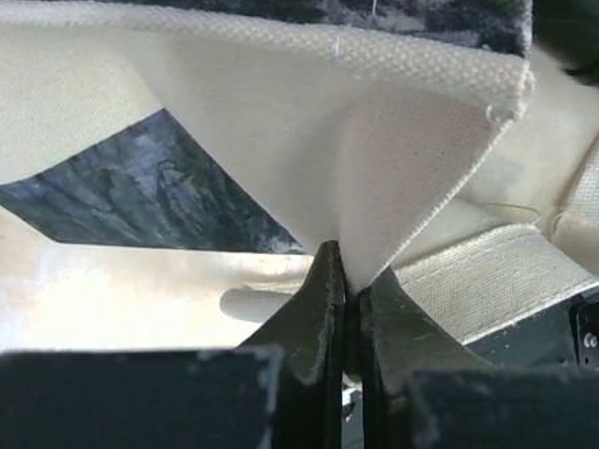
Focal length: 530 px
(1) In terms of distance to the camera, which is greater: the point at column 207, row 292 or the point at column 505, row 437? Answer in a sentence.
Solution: The point at column 207, row 292 sits farther back.
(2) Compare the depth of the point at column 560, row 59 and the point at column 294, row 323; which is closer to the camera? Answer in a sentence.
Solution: Pretty sure it's the point at column 294, row 323.
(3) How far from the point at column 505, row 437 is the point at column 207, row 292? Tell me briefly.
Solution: About 30 cm, straight-line.
